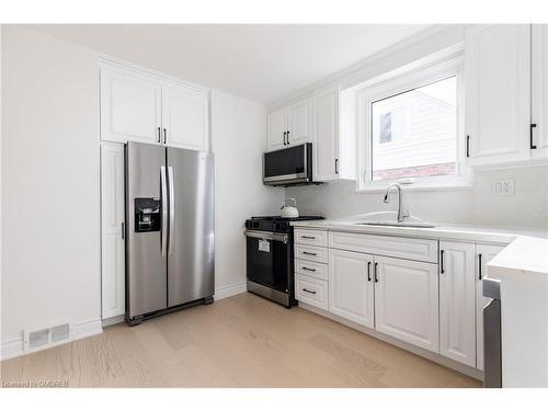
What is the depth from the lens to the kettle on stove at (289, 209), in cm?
302.9
